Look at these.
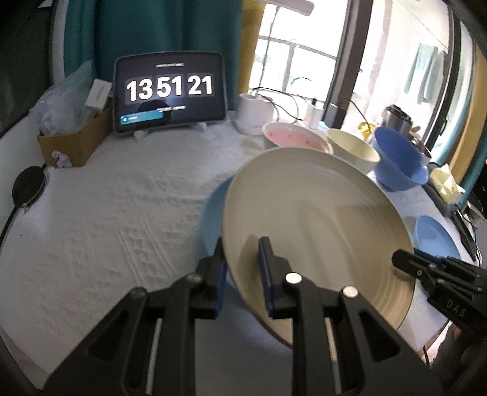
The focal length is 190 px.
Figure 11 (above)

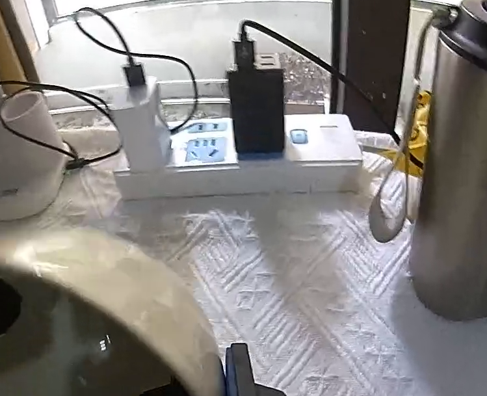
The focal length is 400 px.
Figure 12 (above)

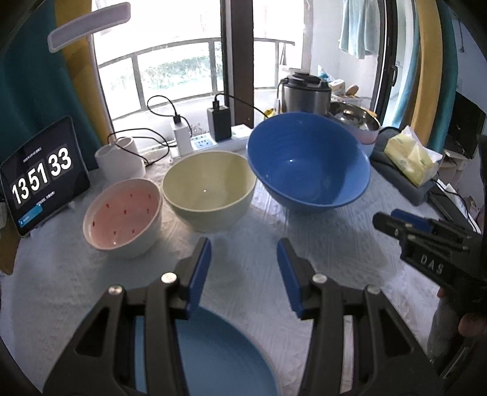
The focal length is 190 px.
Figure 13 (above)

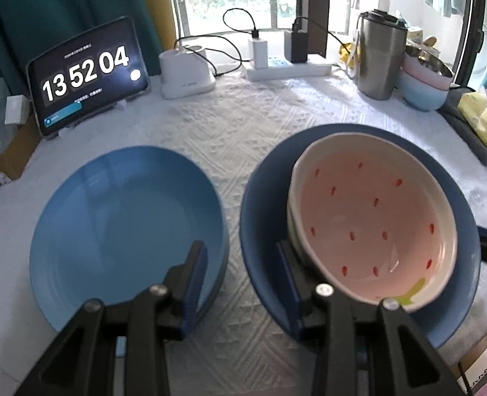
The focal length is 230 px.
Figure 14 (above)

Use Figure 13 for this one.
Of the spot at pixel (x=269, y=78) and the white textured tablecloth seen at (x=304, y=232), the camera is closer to the white textured tablecloth seen at (x=304, y=232).
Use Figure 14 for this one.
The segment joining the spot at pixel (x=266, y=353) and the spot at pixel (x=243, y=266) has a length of 7.5 cm.
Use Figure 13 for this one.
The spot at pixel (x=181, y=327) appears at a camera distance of 14.3 cm.
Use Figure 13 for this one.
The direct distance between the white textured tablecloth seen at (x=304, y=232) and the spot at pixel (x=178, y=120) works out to 29.3 cm.
